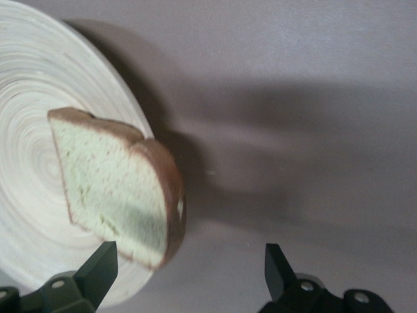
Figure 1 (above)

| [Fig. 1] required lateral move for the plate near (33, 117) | left |
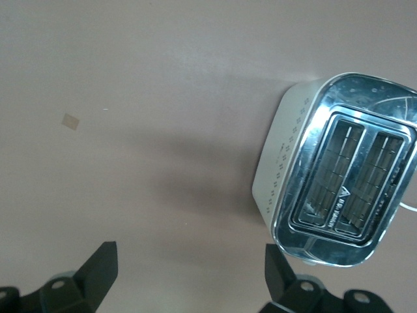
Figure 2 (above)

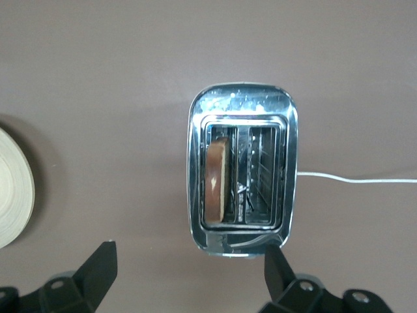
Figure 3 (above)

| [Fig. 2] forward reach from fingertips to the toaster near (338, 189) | 0.16 m |
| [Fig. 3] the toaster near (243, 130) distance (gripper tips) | 0.21 m |
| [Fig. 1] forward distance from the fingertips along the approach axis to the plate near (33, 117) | 0.10 m |
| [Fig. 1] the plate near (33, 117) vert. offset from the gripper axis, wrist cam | up: 0.09 m |
